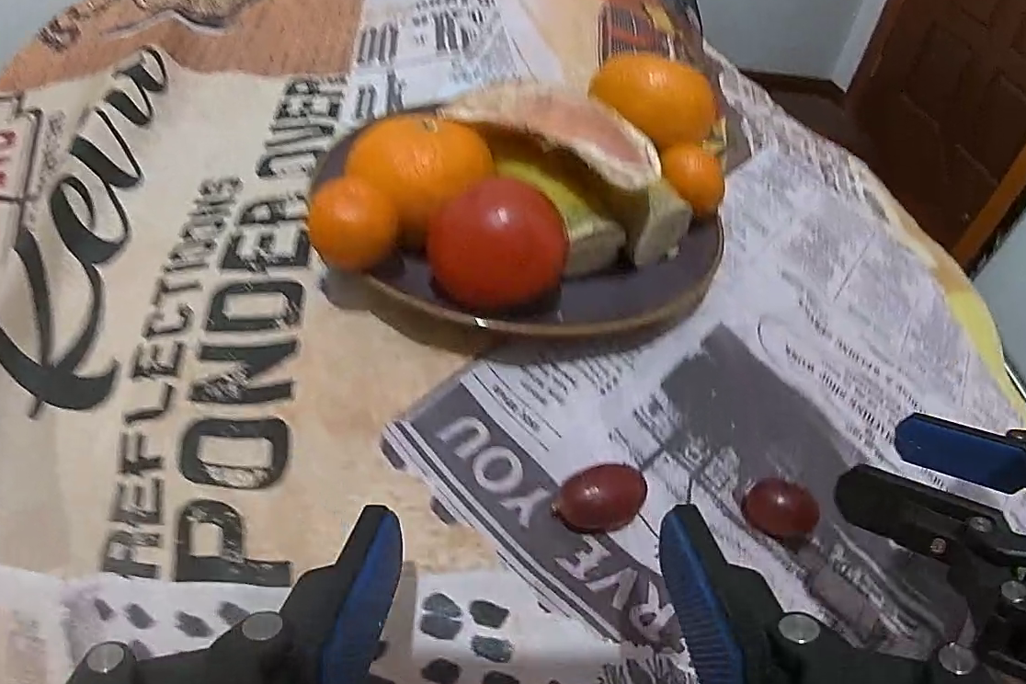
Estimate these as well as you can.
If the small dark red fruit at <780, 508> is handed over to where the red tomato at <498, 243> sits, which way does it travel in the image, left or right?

left

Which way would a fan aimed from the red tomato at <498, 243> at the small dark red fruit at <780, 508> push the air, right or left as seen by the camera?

right

